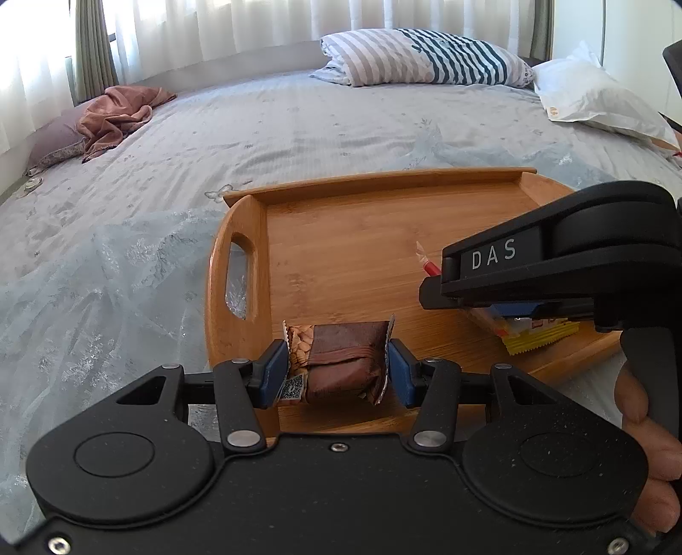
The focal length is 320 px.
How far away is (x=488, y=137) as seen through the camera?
0.506 meters

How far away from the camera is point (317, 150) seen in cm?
44.2

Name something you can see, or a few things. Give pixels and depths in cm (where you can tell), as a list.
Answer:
- white bag (597,103)
- striped pillow (426,58): 93.0 cm
- yellow packet (541,337): 17.1 cm
- brown snack bar (345,342): 15.4 cm
- grey-blue bedspread (128,265): 21.5 cm
- crumpled pink cloth (119,115): 70.9 cm

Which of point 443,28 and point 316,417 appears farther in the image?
point 443,28

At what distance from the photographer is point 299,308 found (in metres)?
0.214

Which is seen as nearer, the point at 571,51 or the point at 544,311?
the point at 544,311

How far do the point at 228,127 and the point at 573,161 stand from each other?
648 mm

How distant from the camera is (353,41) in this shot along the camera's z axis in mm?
929

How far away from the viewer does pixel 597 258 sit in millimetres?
57

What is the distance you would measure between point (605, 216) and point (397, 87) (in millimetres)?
1006

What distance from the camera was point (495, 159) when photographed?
14.99 inches

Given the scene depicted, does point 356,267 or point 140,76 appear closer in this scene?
point 356,267

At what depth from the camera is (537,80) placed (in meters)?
1.021

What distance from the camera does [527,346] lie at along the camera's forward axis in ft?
0.549

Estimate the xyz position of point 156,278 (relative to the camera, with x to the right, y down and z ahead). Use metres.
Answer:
(-0.141, 0.007, 0.217)

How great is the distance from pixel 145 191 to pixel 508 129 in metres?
0.691

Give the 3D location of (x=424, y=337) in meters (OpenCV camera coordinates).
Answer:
(0.052, 0.043, 0.191)

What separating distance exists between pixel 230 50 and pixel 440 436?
1598mm
